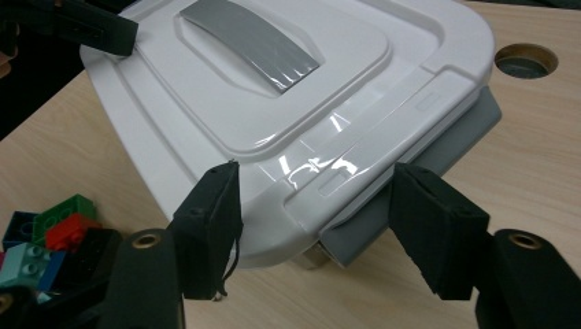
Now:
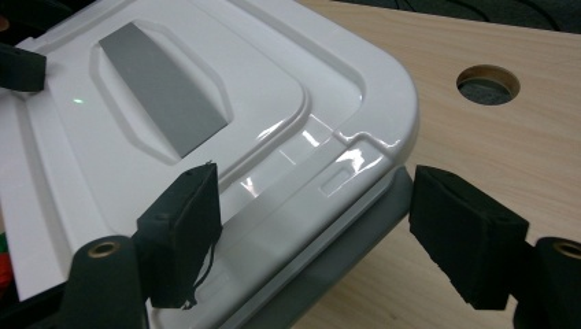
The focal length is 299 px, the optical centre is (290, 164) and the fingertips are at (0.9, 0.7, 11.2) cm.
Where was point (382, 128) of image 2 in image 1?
[465, 59]
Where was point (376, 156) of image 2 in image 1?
[461, 81]
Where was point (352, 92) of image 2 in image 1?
[430, 38]
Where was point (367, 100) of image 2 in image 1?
[448, 41]
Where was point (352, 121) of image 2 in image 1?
[436, 57]
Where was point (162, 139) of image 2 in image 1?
[259, 81]
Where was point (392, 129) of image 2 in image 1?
[474, 59]
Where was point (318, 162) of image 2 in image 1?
[410, 87]
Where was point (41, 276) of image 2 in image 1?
[173, 187]
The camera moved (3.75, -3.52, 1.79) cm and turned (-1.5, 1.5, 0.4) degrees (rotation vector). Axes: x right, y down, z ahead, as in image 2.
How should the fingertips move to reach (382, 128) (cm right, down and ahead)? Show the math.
Same point in image 1: (465, 59)
Lens distortion: small
Corrected for the turn = (465, 59) rotated by (1.5, -1.5, -0.4) degrees = (455, 51)
Shift in y = 51 − 128 = -77 px
Pixels from centre = 51 − 164 = -113 px
Depth = (focal length × move down − pixels from centre × move ahead) / shift = (299 × (-3.52) − (-113) × 1.79) / (-77) = (-1052.48 − (-202.27)) / (-77) = -850.21 / (-77) = 11.0 cm
Right of the camera = (x − centre x) × depth / focal length = (382 − 290) × 11.0 / 299 = 3.4 cm
Down from the camera = (y − centre y) × depth / focal length = (128 − 164) × 11.0 / 299 = -1.3 cm
From the fingertips = (right, down, depth) − fingertips = (3.4, -1.3, 11.0) − (0.9, 0.7, 11.2) = (2.5, -2.0, -0.2) cm
If I closed now, would that point be between the fingertips? no
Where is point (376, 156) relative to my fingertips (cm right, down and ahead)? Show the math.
Same point in image 1: (461, 81)
Lens distortion: small
Corrected for the turn = (461, 81) rotated by (1.5, -1.5, -0.4) degrees = (451, 73)
Shift in y = 73 − 156 = -83 px
Pixels from centre = 73 − 164 = -91 px
Depth = (focal length × move down − pixels from centre × move ahead) / shift = (299 × (-3.52) − (-91) × 1.79) / (-83) = (-1052.48 − (-162.89)) / (-83) = -889.59 / (-83) = 10.7 cm
Right of the camera = (x − centre x) × depth / focal length = (376 − 290) × 10.7 / 299 = 3.1 cm
Down from the camera = (y − centre y) × depth / focal length = (156 − 164) × 10.7 / 299 = -0.3 cm
From the fingertips = (right, down, depth) − fingertips = (3.1, -0.3, 10.7) − (0.9, 0.7, 11.2) = (2.2, -1.0, -0.5) cm
If I closed now, would that point be between the fingertips? maybe
